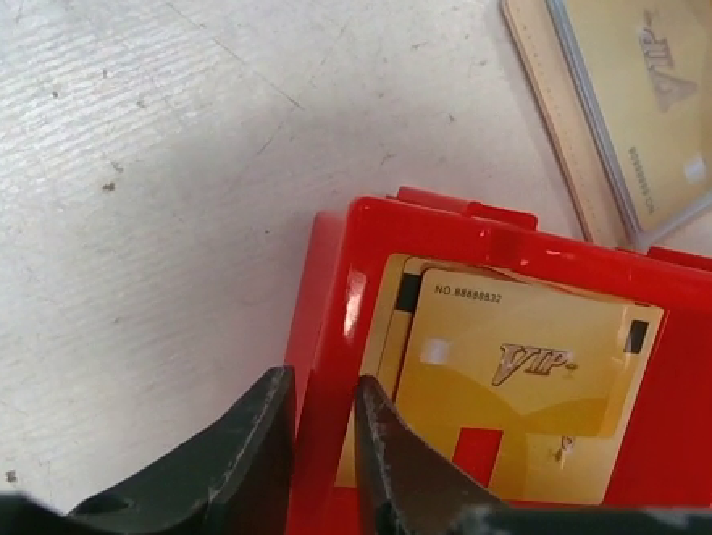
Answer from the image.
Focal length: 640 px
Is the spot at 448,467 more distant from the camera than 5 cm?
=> Yep.
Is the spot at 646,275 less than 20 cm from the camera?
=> Yep.
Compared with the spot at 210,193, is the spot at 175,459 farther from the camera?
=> Nope.
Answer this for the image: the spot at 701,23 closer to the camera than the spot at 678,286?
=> Nope.
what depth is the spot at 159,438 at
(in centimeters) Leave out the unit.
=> 20.4
